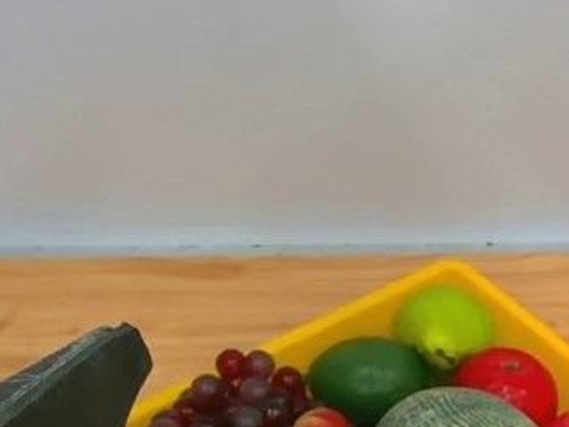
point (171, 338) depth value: 638mm
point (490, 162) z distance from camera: 699mm
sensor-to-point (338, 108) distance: 670mm
